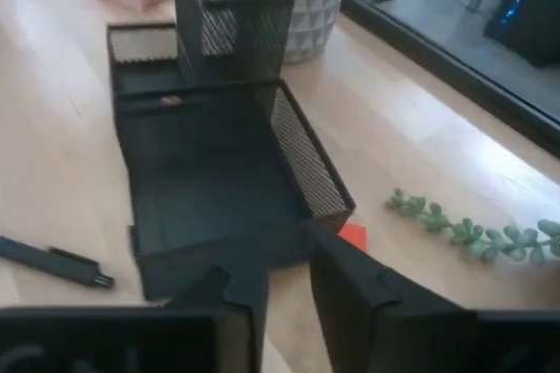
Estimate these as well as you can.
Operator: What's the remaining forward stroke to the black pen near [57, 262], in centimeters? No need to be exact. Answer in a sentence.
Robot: To be level with the black pen near [57, 262], the gripper must still advance 5 centimeters.
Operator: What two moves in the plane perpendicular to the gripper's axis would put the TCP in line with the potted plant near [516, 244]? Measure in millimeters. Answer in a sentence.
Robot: In the gripper's frame, pointing the fingers straight at the potted plant near [516, 244] calls for a shift of 138 millimeters to the right and 44 millimeters down.
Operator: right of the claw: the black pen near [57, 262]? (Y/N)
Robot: N
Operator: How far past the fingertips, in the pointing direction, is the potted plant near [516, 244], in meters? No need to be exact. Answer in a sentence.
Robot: In the pointing direction, the distance still to close between the jaws and the potted plant near [516, 244] is 0.08 meters.
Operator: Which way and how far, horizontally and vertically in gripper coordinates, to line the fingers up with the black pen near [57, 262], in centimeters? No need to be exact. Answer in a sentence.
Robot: The alignment correction needed for the black pen near [57, 262] in the gripper frame is 11 centimeters to the left and 4 centimeters down.
